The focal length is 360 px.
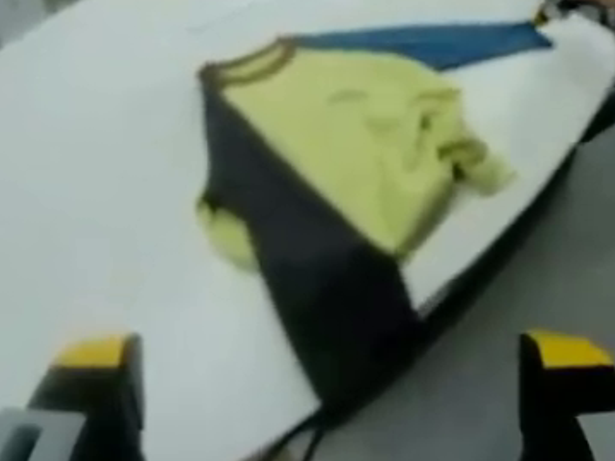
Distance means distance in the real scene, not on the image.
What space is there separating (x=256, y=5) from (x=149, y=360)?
0.600 meters

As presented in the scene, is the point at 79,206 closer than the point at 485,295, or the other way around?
the point at 485,295

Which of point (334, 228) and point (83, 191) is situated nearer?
point (334, 228)

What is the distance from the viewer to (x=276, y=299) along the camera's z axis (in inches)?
10.55

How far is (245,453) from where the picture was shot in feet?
0.731

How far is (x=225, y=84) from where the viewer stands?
0.435 metres

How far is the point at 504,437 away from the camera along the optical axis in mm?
211

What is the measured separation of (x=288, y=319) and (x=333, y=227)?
8.3 cm

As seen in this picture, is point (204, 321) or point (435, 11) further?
point (435, 11)

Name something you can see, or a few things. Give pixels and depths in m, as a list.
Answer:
- white table [41,180]: 0.376 m
- garment [350,172]: 0.341 m

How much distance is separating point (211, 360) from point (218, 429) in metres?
0.054

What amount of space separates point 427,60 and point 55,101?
0.585 m

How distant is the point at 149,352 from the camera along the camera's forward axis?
0.870ft

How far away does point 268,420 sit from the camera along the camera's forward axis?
23.5 centimetres

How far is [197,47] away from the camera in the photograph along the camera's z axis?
50.3cm

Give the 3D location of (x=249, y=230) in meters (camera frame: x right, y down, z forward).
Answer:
(-0.050, 0.000, 0.310)

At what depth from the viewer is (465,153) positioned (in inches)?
12.37

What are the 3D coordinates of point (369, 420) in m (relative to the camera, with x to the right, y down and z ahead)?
(0.042, 0.137, 0.234)
